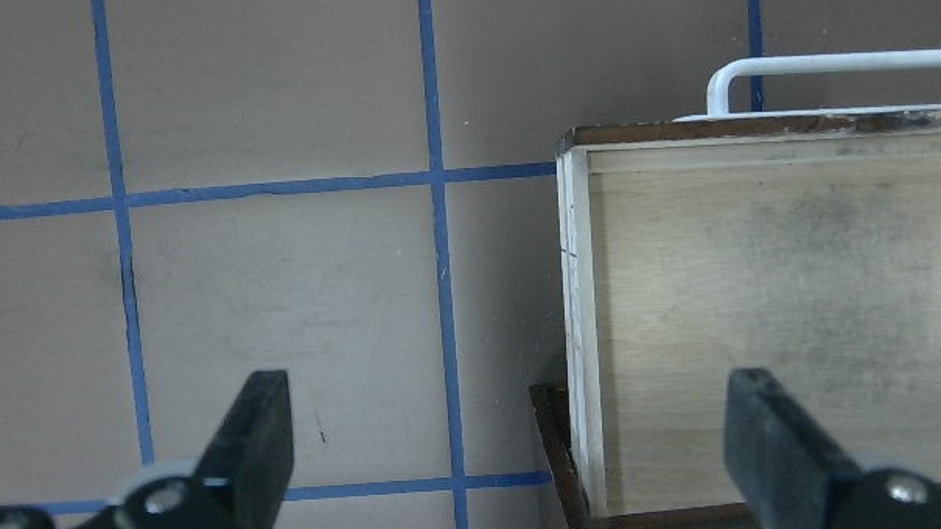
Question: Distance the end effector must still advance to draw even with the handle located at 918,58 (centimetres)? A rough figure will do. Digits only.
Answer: 25

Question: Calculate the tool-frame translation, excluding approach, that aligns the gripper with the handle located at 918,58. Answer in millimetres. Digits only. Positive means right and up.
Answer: [229, 66]

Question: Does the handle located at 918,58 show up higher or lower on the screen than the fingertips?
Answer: higher

